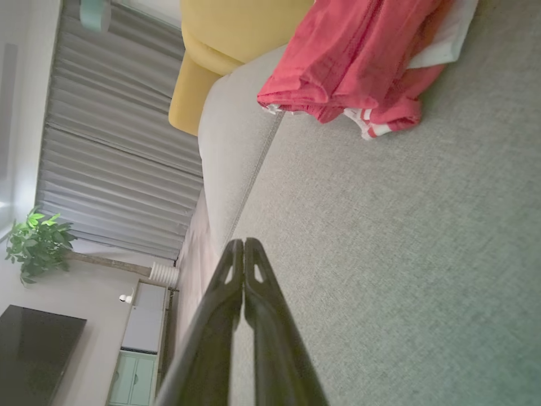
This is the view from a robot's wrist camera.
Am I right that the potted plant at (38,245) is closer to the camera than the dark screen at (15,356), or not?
No.
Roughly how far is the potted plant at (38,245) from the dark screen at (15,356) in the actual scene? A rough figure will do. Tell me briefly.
Roughly 4 feet in a straight line.
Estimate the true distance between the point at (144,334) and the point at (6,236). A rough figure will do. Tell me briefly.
~8 feet
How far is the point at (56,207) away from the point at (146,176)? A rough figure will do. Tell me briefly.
Roughly 4 feet.
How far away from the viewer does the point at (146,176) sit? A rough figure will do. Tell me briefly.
Estimated at 12 feet.
